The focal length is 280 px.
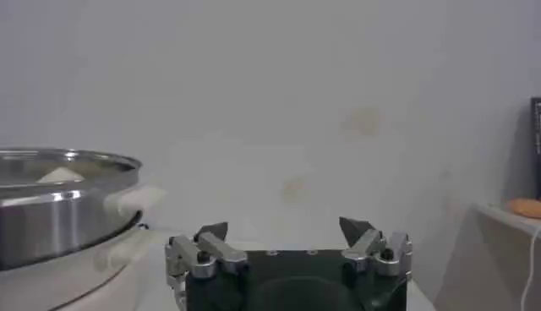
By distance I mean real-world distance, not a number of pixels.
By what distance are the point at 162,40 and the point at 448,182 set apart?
0.773 metres

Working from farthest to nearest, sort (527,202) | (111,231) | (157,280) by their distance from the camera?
(527,202) → (157,280) → (111,231)

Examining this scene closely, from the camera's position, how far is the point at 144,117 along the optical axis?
69.1cm

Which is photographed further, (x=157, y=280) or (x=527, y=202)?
(x=527, y=202)

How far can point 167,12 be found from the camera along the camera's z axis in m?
0.657

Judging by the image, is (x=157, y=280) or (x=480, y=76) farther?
(x=480, y=76)

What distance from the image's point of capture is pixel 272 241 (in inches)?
27.10

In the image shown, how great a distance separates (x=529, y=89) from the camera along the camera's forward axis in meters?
0.626

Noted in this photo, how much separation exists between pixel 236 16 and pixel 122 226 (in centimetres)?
52.1

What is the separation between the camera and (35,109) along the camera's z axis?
2.315 feet

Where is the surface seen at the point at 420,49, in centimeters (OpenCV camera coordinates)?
(33.6, -24.9, 62.0)

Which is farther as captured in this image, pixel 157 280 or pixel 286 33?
pixel 286 33

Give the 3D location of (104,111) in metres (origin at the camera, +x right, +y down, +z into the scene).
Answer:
(-0.429, -0.121, 0.697)

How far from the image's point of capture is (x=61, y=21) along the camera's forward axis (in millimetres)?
686

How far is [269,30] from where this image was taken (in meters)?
0.634

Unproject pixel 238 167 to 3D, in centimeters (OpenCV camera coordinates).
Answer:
(-8.3, 2.0, 67.7)

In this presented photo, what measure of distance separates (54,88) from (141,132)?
0.256 metres

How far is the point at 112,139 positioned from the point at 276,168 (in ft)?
1.409

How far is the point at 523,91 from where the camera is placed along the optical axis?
62.6cm

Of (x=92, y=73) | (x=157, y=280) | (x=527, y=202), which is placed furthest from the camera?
(x=92, y=73)

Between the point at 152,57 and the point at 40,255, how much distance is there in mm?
550

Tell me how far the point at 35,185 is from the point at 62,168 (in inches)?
8.26

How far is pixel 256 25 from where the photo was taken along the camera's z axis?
63.5 cm
